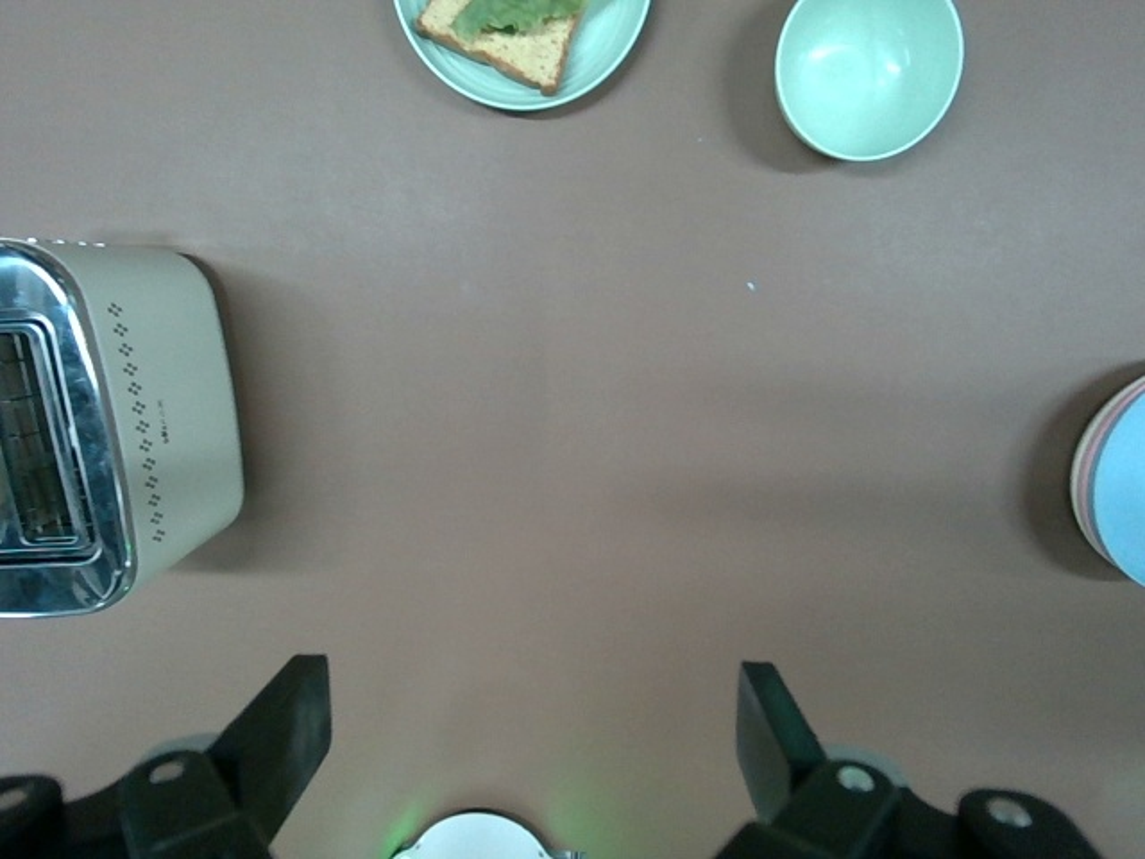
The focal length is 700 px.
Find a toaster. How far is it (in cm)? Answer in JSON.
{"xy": [120, 464], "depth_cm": 45.1}
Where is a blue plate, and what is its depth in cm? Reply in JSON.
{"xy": [610, 27], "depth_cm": 53.0}
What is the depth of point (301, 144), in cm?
56.4
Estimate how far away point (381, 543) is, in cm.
63.9
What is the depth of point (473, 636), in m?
0.658
